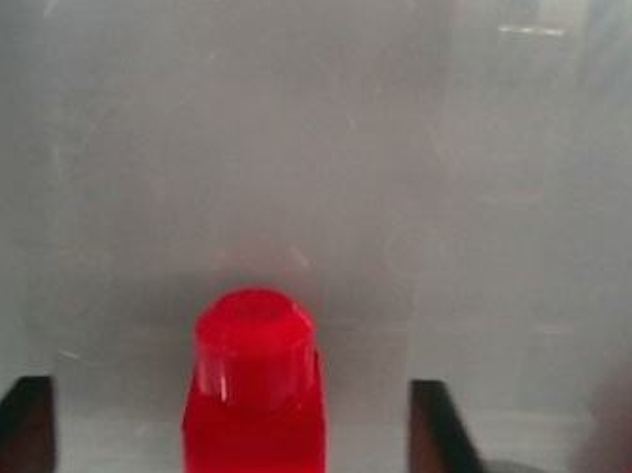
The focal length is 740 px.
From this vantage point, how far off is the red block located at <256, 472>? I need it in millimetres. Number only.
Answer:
153
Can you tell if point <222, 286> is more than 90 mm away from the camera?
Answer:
Yes
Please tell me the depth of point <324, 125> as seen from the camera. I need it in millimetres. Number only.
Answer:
161
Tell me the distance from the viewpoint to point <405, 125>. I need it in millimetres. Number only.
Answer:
161
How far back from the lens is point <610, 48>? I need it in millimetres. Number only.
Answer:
156
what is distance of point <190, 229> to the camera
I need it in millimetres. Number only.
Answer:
170
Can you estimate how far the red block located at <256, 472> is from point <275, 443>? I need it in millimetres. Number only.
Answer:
7
